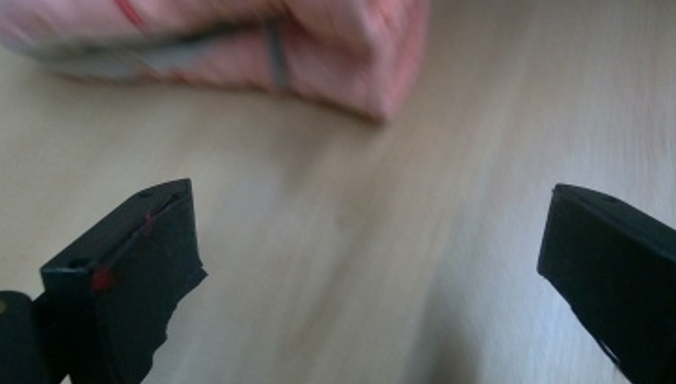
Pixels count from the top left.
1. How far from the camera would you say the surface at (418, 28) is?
~7.5 in
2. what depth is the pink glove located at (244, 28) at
~6.7 in
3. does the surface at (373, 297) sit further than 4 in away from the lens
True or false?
true
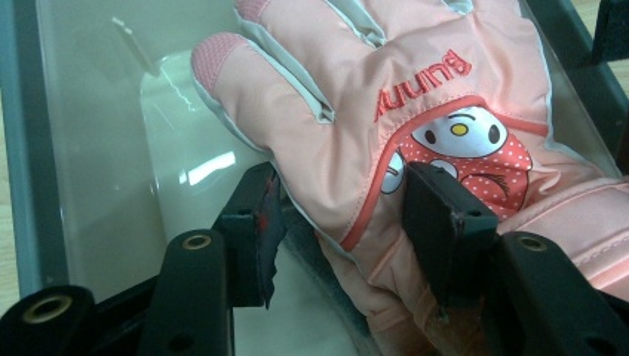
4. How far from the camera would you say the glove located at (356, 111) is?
~3.5 in
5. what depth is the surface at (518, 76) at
~3.8 in
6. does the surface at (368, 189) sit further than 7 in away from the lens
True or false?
false
